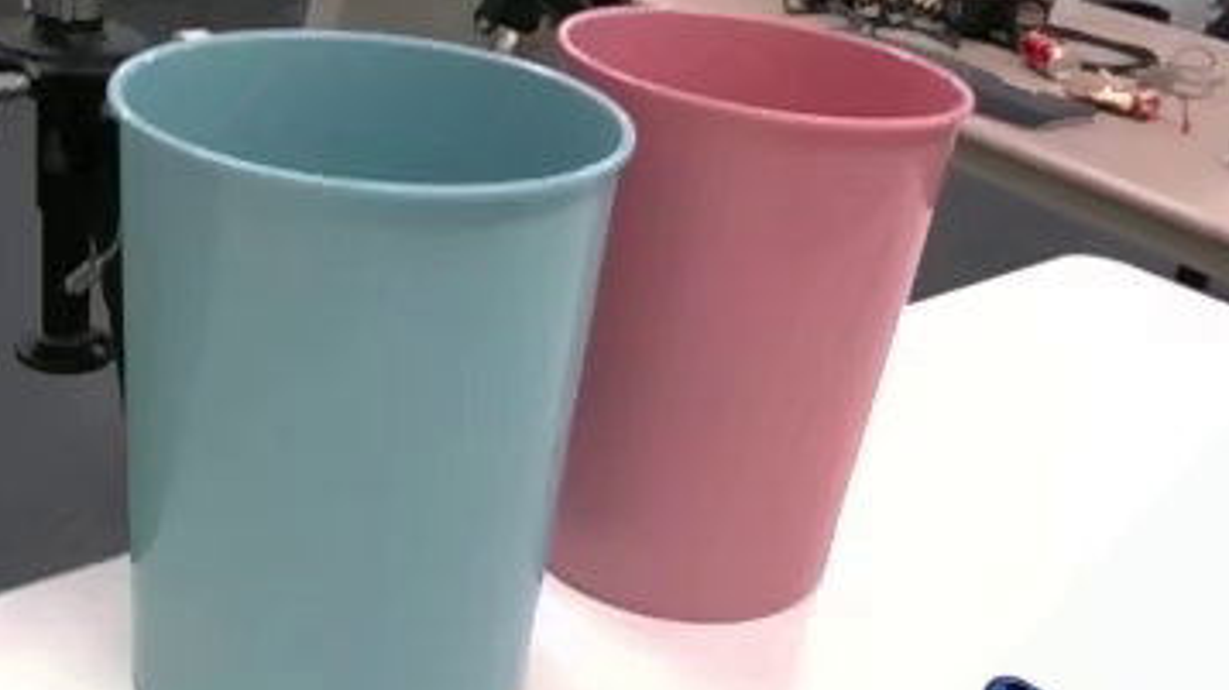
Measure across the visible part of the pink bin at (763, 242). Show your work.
Actual size: about 26.2 cm
Edges: (754, 617), (766, 23)
Size in pixels = sqrt((766 - 754)^2 + (617 - 23)^2) = 594 px
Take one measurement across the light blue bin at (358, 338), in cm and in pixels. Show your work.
Actual size: about 13.9 cm
Edges: (128, 411), (568, 411)
Size in pixels = 568 - 128 = 440 px
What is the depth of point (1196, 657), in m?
0.58
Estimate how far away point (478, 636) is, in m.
0.45
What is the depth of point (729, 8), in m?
2.25
